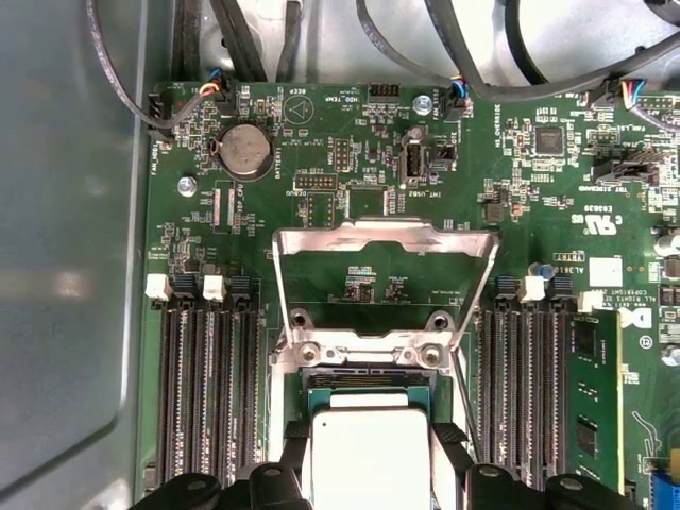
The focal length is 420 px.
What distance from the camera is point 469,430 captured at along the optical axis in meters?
0.163

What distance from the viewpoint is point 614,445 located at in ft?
0.434

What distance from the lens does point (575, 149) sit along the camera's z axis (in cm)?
17.0

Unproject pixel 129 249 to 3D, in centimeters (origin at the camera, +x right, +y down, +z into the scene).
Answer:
(-8.2, -0.5, 16.2)

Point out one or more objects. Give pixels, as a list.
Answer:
- cpu cover [388, 236]

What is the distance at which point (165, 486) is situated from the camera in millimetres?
98

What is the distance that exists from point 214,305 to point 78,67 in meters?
0.089

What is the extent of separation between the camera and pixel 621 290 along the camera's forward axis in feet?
0.548

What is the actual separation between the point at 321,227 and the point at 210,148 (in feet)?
0.176

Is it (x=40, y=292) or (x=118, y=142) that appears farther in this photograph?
(x=118, y=142)

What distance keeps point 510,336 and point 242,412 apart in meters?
0.108

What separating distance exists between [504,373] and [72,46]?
18.5 centimetres

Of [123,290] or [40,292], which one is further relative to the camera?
[123,290]

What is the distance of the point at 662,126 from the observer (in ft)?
0.513

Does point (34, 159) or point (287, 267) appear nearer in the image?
point (34, 159)

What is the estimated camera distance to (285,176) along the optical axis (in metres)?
0.170

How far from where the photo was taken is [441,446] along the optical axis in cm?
13.0

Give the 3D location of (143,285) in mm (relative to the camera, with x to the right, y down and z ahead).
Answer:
(-78, 10, 166)
